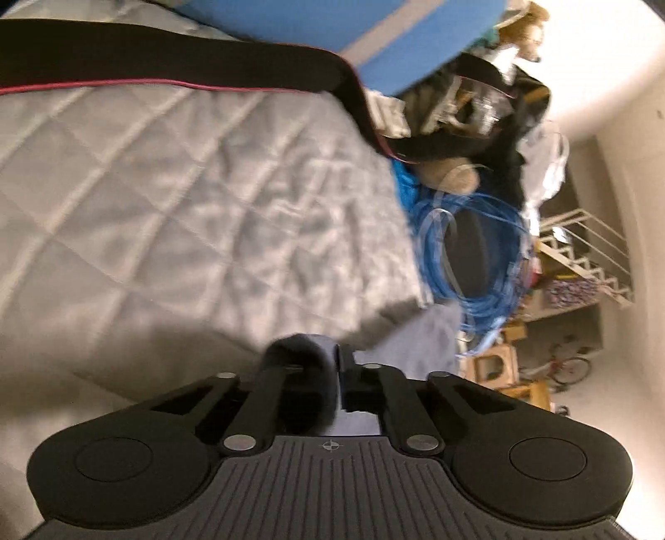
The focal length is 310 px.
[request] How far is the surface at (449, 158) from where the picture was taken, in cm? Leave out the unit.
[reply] 46.6
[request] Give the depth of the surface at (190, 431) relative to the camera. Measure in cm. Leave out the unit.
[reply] 6.0
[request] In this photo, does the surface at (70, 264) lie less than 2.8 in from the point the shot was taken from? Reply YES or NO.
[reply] NO
